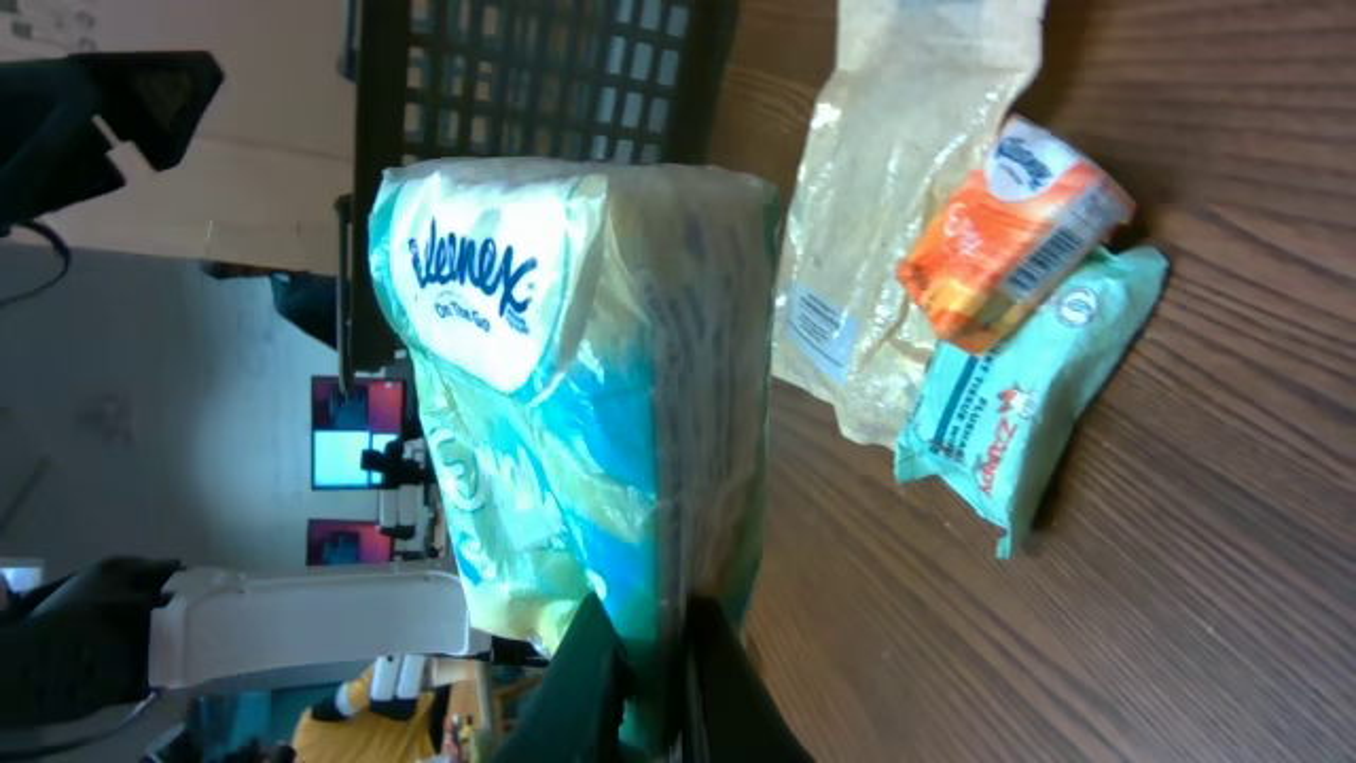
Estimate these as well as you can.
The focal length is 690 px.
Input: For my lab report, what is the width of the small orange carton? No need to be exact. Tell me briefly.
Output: Something like 5 cm.
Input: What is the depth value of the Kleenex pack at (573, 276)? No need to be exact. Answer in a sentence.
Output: It's about 7 cm away.
